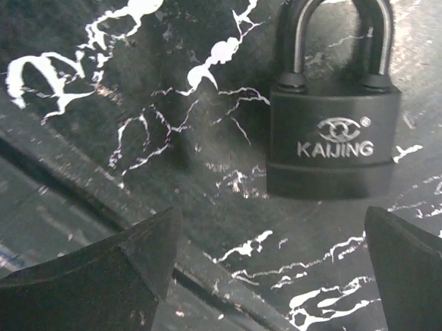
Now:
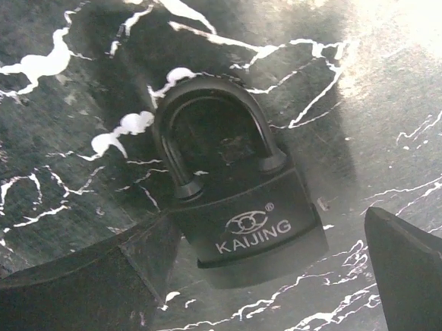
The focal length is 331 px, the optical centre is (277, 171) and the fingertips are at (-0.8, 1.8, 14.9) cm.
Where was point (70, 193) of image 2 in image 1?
[171, 131]
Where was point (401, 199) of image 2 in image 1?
out of view
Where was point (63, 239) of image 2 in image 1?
[168, 179]
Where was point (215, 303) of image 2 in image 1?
[306, 242]
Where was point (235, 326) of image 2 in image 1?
[328, 268]
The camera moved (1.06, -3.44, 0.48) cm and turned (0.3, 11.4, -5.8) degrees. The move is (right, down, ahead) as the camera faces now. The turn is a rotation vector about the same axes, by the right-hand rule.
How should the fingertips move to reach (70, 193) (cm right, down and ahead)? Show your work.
Same point in image 1: (171, 131)
Lens distortion: small
Without the rotation = (171, 131) rotated by (-0.3, -11.4, 5.8) degrees = (98, 114)
Disparity in y = 114 - 193 = -79 px
Pixels from centre = 114 - 171 = -57 px
Depth = (focal length * move down - pixels from centre * move ahead) / disparity = (331 * (-3.44) - (-57) * 0.48) / (-79) = (-1138.64 - (-27.36)) / (-79) = -1111.28 / (-79) = 14.1 cm
Right of the camera ~ -9.0 cm
Down from the camera ~ 1.0 cm
From the fingertips = (right, down, depth) - fingertips = (-9.0, 1.0, 14.1) - (-0.8, 1.8, 14.9) = (-8.2, -0.8, -0.8) cm
Between the fingers? no
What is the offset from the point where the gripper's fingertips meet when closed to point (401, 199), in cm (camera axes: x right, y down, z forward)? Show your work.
Same point in image 1: out of view, so can't triangulate
Estimated depth ~ 16.8 cm
Right of the camera = (x - centre x) * depth / focal length = (401 - 277) * 16.8 / 331 = 6.3 cm
Down from the camera = (y - centre y) * depth / focal length = (199 - 171) * 16.8 / 331 = 1.4 cm
From the fingertips = (right, down, depth) - fingertips = (6.3, 1.4, 16.8) - (-0.8, 1.8, 14.9) = (7.1, -0.4, 1.9) cm
Between the fingers? no
